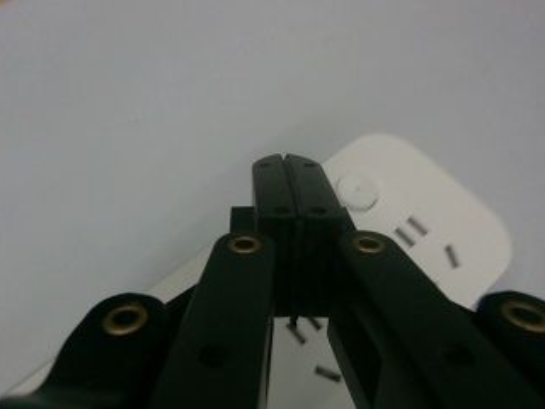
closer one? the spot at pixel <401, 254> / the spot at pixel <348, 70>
It's the spot at pixel <401, 254>.

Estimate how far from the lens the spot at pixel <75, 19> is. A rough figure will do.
That's 216 mm.

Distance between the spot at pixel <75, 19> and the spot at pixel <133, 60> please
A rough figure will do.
roughly 54 mm

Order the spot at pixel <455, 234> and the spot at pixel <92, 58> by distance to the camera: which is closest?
That would be the spot at pixel <455, 234>.

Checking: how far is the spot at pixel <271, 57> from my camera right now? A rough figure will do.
About 204 mm from the camera.

